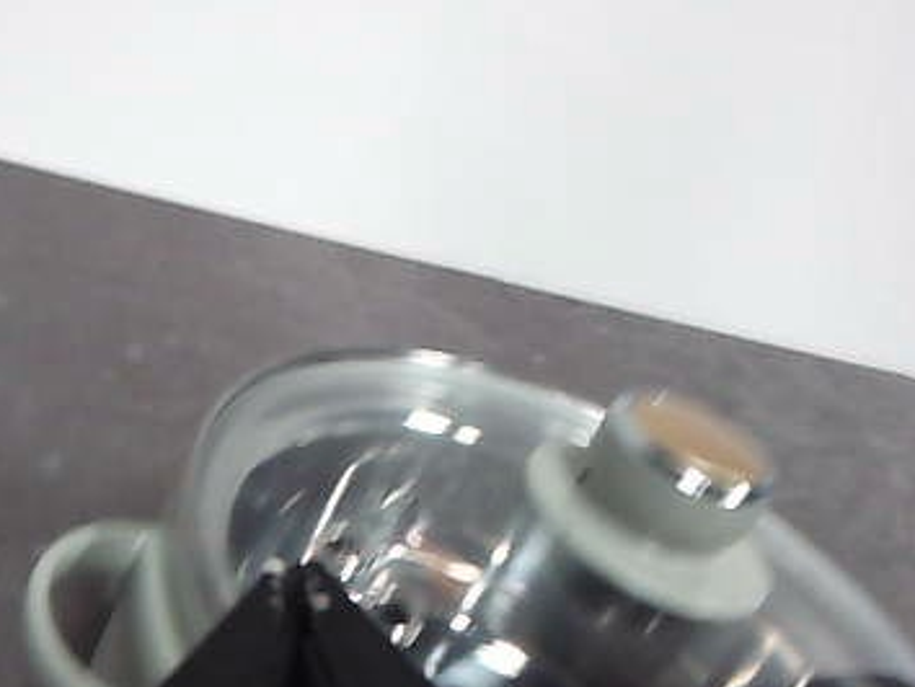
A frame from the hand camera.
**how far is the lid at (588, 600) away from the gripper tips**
18.8 centimetres

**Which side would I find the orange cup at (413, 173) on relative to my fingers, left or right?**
not in view

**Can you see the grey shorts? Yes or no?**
no

